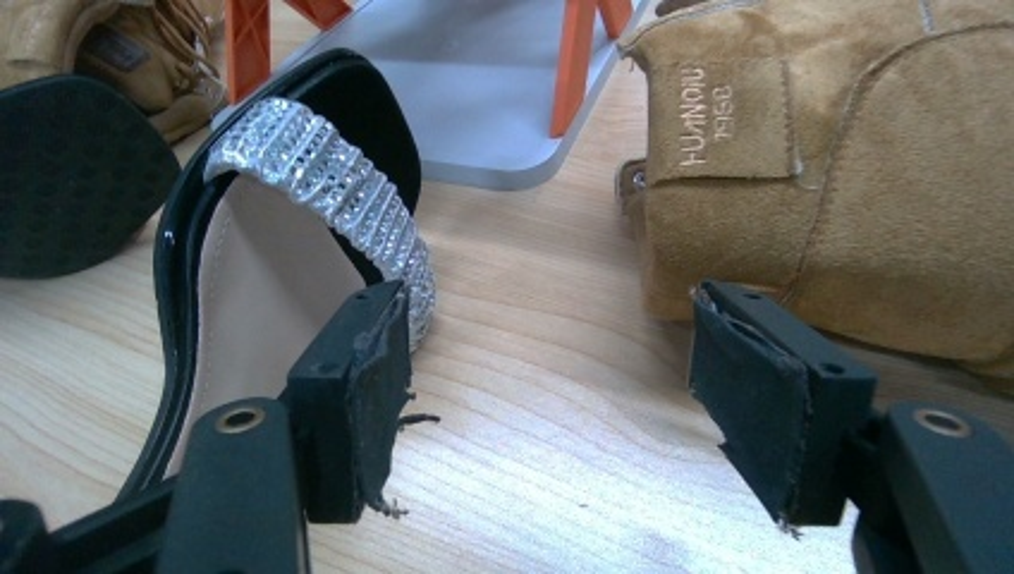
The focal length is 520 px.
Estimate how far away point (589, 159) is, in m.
0.270
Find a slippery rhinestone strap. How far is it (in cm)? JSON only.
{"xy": [333, 190], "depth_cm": 15.2}
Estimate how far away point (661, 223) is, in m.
0.141
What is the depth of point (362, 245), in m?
0.159
